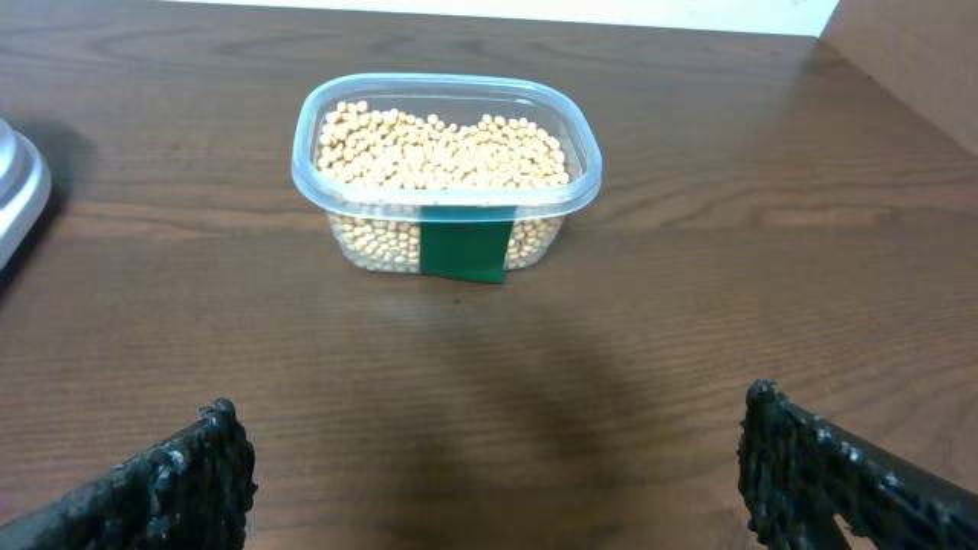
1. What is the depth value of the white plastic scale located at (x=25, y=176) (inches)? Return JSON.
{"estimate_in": 10.9}
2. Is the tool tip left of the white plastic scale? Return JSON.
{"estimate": false}
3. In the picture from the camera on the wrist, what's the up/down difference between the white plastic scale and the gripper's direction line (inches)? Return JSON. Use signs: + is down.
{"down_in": -0.2}
